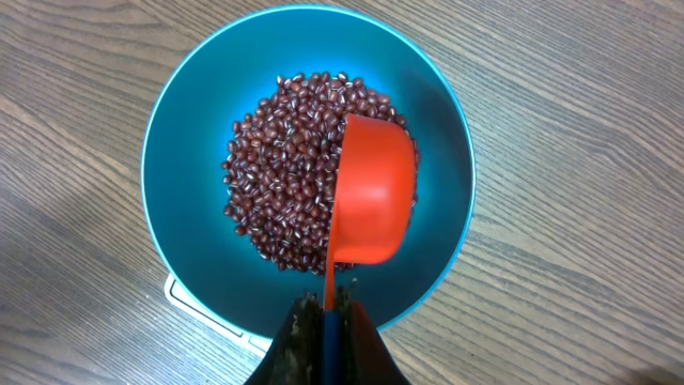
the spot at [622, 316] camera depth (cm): 25.3
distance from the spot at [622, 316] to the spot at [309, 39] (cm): 29.2
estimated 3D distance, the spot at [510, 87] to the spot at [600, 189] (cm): 9.9
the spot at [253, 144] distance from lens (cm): 22.5
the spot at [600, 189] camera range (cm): 25.1
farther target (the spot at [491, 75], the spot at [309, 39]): spot at [491, 75]
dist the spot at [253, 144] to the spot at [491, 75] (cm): 17.9
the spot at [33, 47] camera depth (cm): 29.0
